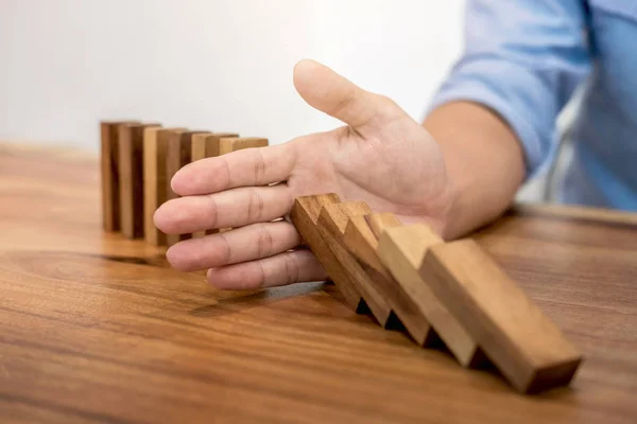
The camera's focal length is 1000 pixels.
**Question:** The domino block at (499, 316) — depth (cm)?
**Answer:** 37.2 centimeters

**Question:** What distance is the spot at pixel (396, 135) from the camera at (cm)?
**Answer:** 51.0 centimeters

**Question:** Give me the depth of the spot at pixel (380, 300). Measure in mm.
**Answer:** 427 millimeters

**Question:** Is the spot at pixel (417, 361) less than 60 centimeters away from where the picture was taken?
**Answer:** Yes

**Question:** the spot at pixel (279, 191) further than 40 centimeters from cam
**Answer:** Yes

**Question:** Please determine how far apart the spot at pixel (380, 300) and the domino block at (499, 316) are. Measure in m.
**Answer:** 0.069 meters

